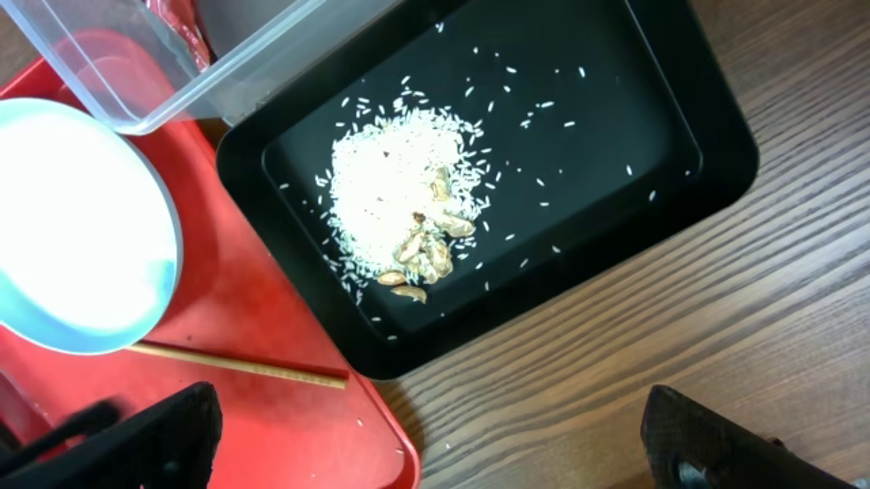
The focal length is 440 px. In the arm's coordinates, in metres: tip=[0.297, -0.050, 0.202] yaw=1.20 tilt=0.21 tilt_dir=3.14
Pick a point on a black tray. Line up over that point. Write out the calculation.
Black tray: pixel (650, 106)
Where the gripper would land: (455, 224)
Offset right in the image ≈ 0.117 m
Offset up in the image ≈ 0.077 m
Image right, in the arm's axes = (cos(yaw), sin(yaw)) = (cos(1.20), sin(1.20)) = (0.362, 0.932)
Image up, in the arm's axes = (-sin(yaw), cos(yaw)) = (-0.932, 0.362)
Move = offset right × image right + offset up × image up = 0.117 × (0.362, 0.932) + 0.077 × (-0.932, 0.362) = (-0.029, 0.137) m
Goal = tip + move = (0.297, -0.050) + (-0.029, 0.137) = (0.268, 0.087) m
Length of the move = √((-0.029)² + 0.137²) = 0.140 m
Lined up already (within 0.02 m)? 0.140 ≥ 0.02, so no
